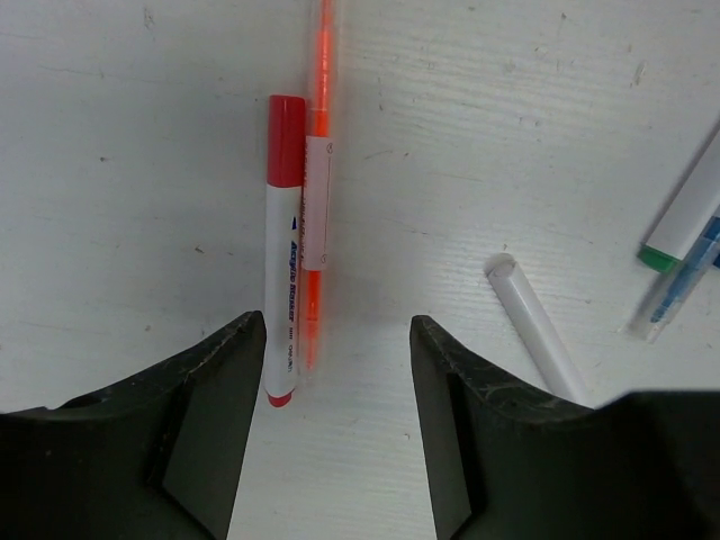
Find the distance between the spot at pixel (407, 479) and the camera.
The spot at pixel (407, 479) has a depth from the camera of 0.211 metres.

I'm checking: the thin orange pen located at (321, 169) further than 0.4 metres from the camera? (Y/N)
N.

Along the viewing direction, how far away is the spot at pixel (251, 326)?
The image puts the spot at pixel (251, 326) at a depth of 0.134 metres.

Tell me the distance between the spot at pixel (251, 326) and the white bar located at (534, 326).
The segment joining the spot at pixel (251, 326) and the white bar located at (534, 326) has a length of 0.116 metres.

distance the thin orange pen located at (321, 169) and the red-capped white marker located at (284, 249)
The 3D distance between the thin orange pen located at (321, 169) and the red-capped white marker located at (284, 249) comes to 0.033 metres.

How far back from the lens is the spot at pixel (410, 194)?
The camera sees the spot at pixel (410, 194) at a depth of 0.165 metres.

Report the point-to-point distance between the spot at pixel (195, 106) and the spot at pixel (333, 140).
A straight line from the spot at pixel (195, 106) to the spot at pixel (333, 140) would be 0.050 metres long.

